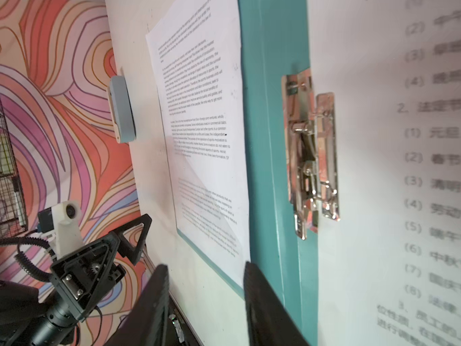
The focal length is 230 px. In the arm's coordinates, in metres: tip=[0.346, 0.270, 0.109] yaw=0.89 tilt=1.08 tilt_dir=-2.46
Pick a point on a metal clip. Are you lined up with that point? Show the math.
Metal clip: at (309, 112)
Going straight down, the gripper lands at: (335, 213)
Gap right in the image ≈ -0.025 m
Gap up in the image ≈ 0.055 m
Image right, in the arm's axes = (cos(yaw), sin(yaw)) = (cos(0.89), sin(0.89)) = (0.629, 0.777)
Image up, in the arm's axes = (-sin(yaw), cos(yaw)) = (-0.777, 0.629)
Move = gap right · image right + gap up · image up = -0.025 · (0.629, 0.777) + 0.055 · (-0.777, 0.629) = (-0.058, 0.015) m
New position = tip + move = (0.346, 0.270) + (-0.058, 0.015) = (0.288, 0.285) m
Distance to move = √((-0.058)² + 0.015²) = 0.060 m
Lined up (within 0.02 m)? 0.060 ≥ 0.02, so no
